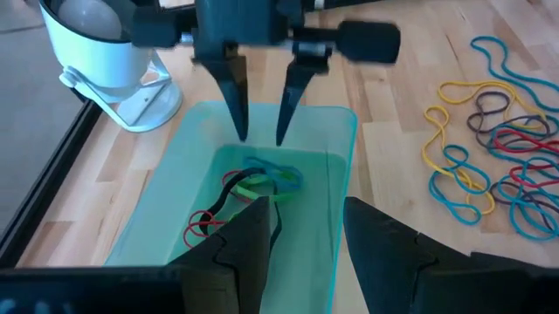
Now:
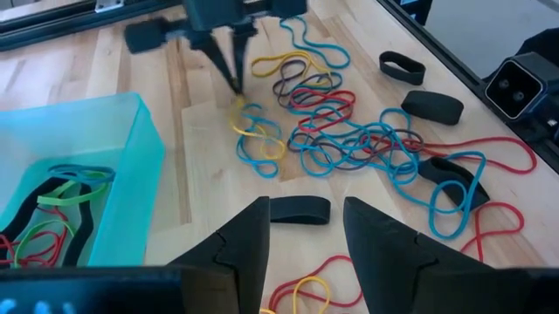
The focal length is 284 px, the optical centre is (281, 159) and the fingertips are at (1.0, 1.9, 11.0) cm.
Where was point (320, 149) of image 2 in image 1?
[536, 207]
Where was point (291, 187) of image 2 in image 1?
[496, 241]
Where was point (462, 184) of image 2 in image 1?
out of view
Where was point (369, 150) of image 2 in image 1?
out of view
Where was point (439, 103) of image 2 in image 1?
out of view
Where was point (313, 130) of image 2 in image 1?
[529, 185]
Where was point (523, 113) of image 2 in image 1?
out of view
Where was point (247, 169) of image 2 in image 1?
[441, 208]
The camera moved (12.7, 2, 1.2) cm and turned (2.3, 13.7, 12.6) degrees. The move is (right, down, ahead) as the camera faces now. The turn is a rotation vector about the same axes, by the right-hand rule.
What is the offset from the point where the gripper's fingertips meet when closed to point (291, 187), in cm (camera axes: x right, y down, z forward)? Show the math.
Same point in image 1: (496, 241)
Lens distortion: small
Without the rotation = (496, 241) rotated by (-2.3, -13.7, -12.6) degrees = (417, 205)
Parallax in x = 417 - 291 = 126 px
Pixels from centre = 417 - 281 = 136 px
Depth = (focal length * move right - pixels from centre * move ahead) / parallax = (284 * 12.7 - 136 * 1.2) / 126 = (3606.8 - 163.2) / 126 = 3443.6 / 126 = 27.3 cm
Right of the camera = (x - centre x) * depth / focal length = (291 - 281) * 27.3 / 284 = 1.0 cm
Down from the camera = (y - centre y) * depth / focal length = (187 - 159) * 27.3 / 284 = 2.7 cm
Offset = (right, down, depth) - fingertips = (1.0, 2.7, 27.3) - (1.0, 1.9, 11.0) = (0.0, 0.8, 16.3) cm
Between the fingers? no
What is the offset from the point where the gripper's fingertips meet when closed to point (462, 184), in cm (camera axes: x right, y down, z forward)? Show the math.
Same point in image 1: out of view, so can't triangulate
Estimated depth: about 23.0 cm
Right of the camera = (x - centre x) * depth / focal length = (462 - 281) * 23.0 / 284 = 14.7 cm
Down from the camera = (y - centre y) * depth / focal length = (184 - 159) * 23.0 / 284 = 2.0 cm
Offset = (right, down, depth) - fingertips = (14.7, 2.0, 23.0) - (1.0, 1.9, 11.0) = (13.7, 0.1, 12.0) cm
Between the fingers? no
